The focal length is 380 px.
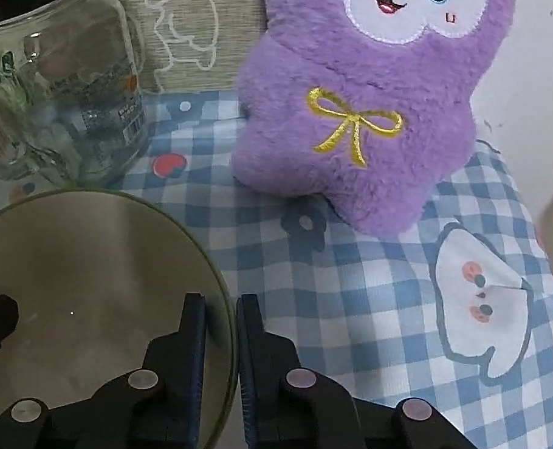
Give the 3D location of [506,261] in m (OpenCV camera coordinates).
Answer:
(0.147, 0.024, 0.205)

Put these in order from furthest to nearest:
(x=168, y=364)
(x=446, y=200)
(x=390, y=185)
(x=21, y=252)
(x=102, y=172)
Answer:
(x=446, y=200) > (x=102, y=172) > (x=390, y=185) > (x=21, y=252) > (x=168, y=364)

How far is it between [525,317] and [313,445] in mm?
185

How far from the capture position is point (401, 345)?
179mm

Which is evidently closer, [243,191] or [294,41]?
[294,41]

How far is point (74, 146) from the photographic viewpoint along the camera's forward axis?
0.596 feet

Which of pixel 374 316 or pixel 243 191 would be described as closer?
pixel 374 316

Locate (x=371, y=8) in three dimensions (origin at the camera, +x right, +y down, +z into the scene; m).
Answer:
(0.043, -0.089, 0.135)

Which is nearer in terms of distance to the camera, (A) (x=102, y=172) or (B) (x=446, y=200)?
(A) (x=102, y=172)

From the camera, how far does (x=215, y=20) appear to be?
222mm

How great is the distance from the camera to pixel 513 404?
160 mm

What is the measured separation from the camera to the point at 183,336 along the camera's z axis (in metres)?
0.096

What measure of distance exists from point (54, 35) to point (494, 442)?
11.66 inches

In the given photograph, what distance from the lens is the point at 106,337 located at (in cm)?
15.0

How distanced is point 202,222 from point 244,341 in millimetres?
121

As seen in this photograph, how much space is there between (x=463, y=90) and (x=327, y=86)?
0.224 ft

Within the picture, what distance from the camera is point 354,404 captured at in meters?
0.072

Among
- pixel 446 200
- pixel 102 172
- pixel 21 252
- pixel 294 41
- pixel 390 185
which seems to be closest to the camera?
pixel 21 252

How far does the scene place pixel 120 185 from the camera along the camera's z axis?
0.221 meters

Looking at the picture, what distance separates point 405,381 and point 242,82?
0.586 ft

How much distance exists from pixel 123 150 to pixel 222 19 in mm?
110

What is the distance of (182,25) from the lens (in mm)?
221

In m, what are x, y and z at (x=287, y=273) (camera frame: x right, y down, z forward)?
(0.006, 0.025, 0.194)
